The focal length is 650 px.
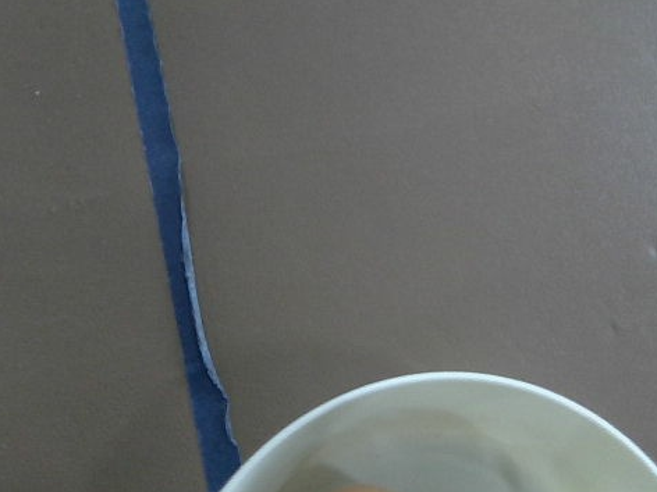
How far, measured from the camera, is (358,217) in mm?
198

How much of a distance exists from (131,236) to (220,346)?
4.2cm

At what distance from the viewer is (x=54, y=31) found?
212 mm

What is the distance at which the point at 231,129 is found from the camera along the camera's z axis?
8.05 inches

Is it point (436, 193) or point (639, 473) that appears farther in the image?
point (436, 193)

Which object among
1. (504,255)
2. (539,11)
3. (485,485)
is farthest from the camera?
(539,11)

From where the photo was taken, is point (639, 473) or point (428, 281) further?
point (428, 281)

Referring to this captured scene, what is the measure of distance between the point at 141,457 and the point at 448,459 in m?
0.084

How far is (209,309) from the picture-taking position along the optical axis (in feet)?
0.622

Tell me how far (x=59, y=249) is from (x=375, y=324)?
3.70 inches

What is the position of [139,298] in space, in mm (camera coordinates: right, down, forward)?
(-54, 15, 190)

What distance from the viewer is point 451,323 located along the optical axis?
0.190 m

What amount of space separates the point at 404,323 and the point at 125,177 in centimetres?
9.4

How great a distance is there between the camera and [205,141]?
0.667 ft

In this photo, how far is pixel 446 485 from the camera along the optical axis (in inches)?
6.90

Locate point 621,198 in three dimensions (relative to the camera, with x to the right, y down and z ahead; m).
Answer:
(0.094, -0.015, 0.202)

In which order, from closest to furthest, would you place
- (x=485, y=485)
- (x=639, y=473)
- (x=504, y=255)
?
(x=639, y=473) < (x=485, y=485) < (x=504, y=255)

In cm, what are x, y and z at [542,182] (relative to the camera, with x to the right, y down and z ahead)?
(6.8, -2.0, 20.2)

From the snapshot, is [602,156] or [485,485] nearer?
[485,485]

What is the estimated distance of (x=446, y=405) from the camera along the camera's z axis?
0.534ft

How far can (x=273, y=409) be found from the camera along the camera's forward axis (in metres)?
0.183

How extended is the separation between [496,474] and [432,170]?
0.093m

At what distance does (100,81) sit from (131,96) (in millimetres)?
11
